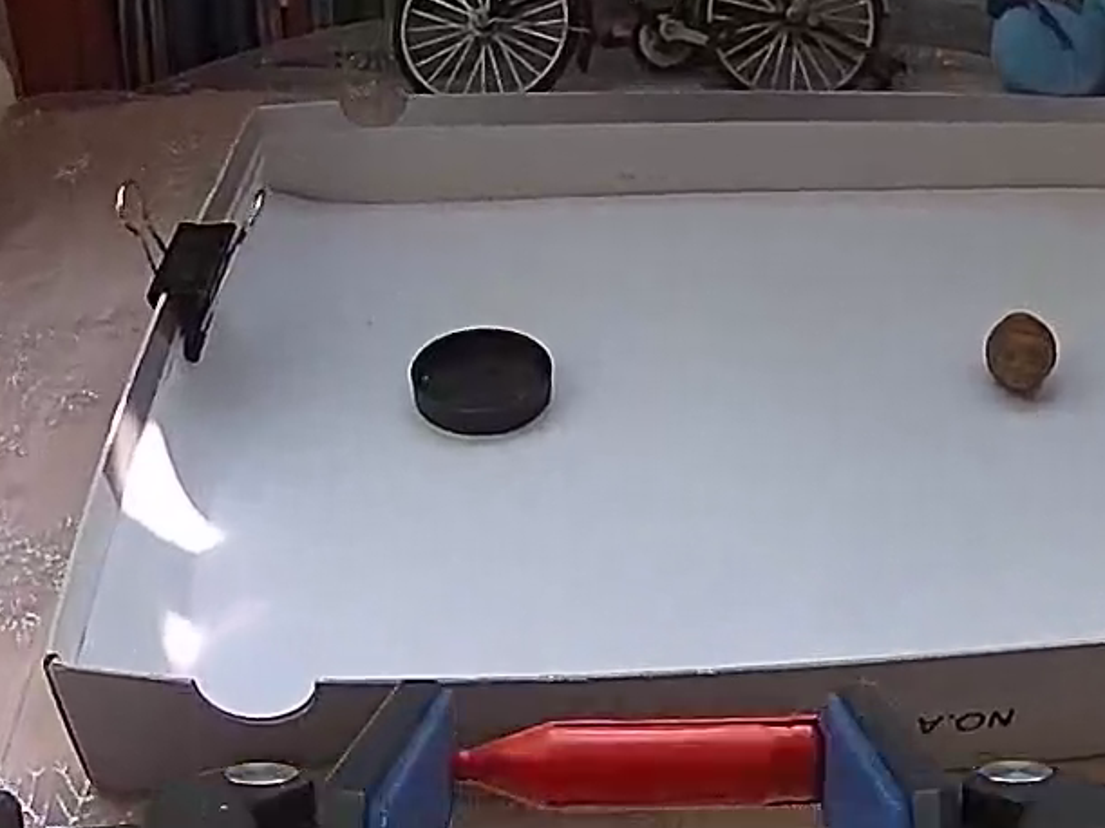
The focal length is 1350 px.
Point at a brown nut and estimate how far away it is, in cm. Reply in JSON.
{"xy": [1022, 348], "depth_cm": 32.4}
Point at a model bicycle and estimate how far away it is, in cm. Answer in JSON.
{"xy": [639, 0], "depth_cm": 48.0}
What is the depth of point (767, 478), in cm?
30.6
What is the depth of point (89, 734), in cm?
21.5
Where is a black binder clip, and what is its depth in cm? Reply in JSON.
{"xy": [196, 266], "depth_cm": 31.0}
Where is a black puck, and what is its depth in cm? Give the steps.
Pixel: (485, 384)
Edges: (411, 383), (552, 383)
Apparent size = 552 - 411 = 141 px
Real size ≈ 3.3 cm
Distance from the camera = focal length × real size / apparent size = 1350 × 3.3 / 141 = 31.6 cm
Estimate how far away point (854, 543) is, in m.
0.288
